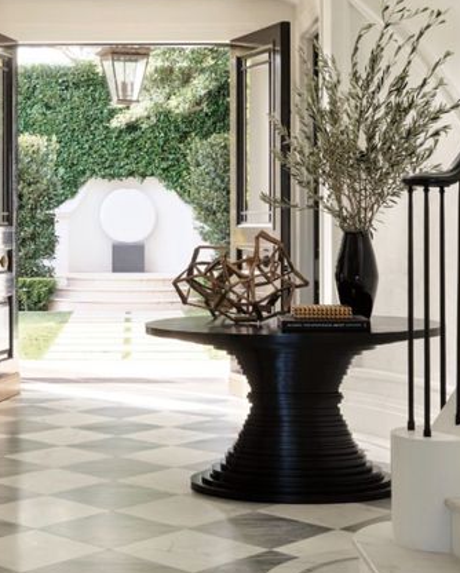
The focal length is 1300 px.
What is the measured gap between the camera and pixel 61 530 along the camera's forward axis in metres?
5.06

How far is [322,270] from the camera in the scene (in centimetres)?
847

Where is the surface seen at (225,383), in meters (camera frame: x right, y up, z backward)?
(-0.04, -0.72, -9.83)

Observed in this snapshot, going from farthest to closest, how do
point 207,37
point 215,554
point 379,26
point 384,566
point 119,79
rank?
point 119,79
point 207,37
point 379,26
point 215,554
point 384,566

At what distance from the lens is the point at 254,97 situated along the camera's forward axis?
963 centimetres

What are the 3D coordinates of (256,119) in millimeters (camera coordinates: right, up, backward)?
(203, 1246, -9698)

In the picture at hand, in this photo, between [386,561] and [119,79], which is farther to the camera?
[119,79]

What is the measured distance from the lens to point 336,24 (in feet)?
25.6

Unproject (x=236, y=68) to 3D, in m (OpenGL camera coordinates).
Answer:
(0.05, 1.64, -9.76)

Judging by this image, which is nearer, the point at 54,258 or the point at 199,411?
the point at 199,411

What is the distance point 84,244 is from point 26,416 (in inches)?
444

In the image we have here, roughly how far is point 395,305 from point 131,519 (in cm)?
285

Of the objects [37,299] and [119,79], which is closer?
[119,79]

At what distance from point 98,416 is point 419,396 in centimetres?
207

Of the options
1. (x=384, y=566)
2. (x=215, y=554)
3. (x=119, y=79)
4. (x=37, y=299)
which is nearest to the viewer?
(x=384, y=566)

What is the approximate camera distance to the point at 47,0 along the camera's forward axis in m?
9.93

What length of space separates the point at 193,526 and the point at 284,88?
14.7ft

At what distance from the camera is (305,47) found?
9.34 metres

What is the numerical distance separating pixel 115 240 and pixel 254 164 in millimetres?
9541

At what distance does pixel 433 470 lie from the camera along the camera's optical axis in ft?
13.1

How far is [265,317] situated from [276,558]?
1.45 m

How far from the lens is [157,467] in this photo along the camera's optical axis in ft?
21.1

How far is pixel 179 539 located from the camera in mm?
4952
